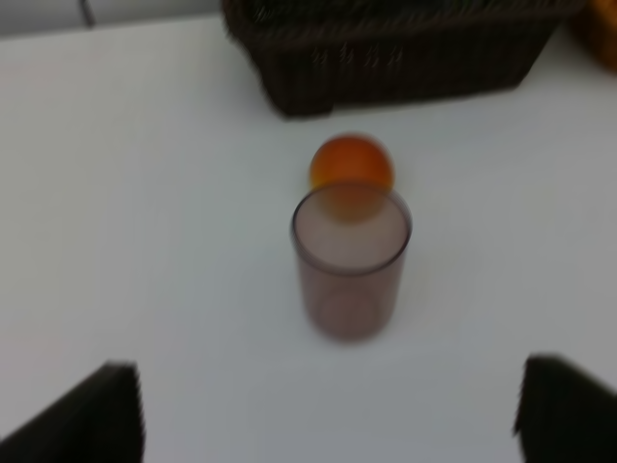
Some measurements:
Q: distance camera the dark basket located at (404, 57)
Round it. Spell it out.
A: Forty-three centimetres
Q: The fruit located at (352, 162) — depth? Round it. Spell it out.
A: Thirty-nine centimetres
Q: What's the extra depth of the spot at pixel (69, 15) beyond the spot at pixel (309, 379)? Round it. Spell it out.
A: Twenty-seven centimetres
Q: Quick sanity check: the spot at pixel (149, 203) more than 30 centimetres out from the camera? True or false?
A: True
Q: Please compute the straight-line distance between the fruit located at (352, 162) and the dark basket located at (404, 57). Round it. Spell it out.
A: Twelve centimetres
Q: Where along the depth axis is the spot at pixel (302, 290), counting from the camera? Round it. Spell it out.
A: Thirty-three centimetres
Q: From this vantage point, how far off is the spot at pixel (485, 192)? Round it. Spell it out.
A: Forty-two centimetres
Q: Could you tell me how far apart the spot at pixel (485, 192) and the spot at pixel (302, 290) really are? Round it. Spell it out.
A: Twenty centimetres
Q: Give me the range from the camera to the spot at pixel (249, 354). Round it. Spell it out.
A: Thirty-four centimetres
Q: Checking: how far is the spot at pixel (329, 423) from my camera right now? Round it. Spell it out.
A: Thirty-one centimetres
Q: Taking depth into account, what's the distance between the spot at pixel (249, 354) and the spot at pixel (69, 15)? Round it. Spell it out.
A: Fifty centimetres
